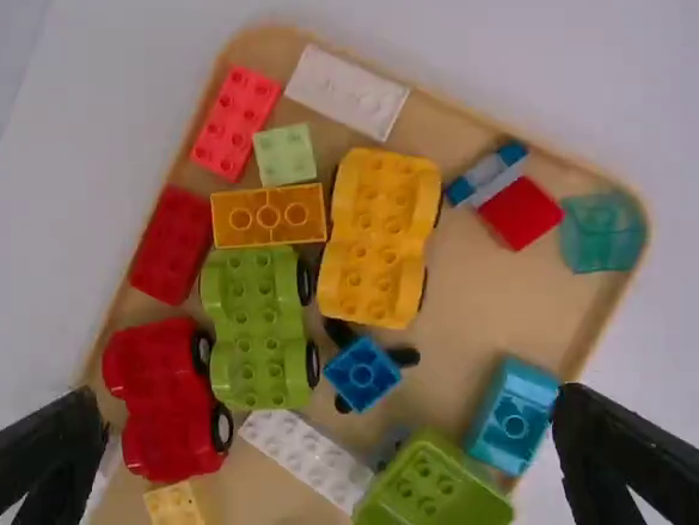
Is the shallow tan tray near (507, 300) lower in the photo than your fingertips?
No.
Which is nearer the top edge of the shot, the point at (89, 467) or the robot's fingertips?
The robot's fingertips are nearer the top of the shot than the point at (89, 467).
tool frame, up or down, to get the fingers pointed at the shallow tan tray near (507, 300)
To aim directly at the shallow tan tray near (507, 300), the end effector must shift, in its own frame, down.
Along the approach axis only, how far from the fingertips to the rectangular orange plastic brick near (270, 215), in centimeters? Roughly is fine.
Roughly 17 centimeters.
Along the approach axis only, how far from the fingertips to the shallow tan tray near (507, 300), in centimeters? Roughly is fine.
Roughly 16 centimeters.
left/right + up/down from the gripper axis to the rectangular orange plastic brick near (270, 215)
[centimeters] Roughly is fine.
It's 3 centimeters to the left and 3 centimeters down.
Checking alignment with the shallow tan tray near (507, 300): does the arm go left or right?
Easy: right.
